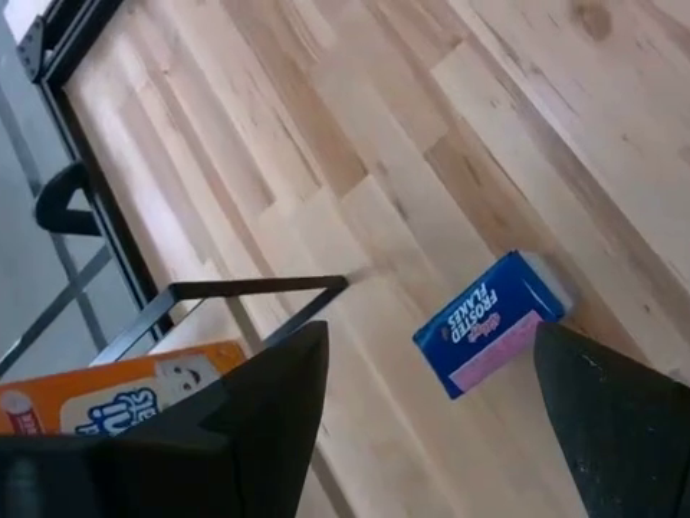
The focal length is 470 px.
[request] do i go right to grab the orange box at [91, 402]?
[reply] no
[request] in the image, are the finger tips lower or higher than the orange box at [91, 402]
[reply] higher
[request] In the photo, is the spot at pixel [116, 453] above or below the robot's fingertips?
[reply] below
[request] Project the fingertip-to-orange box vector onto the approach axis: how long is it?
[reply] 5.6 centimetres
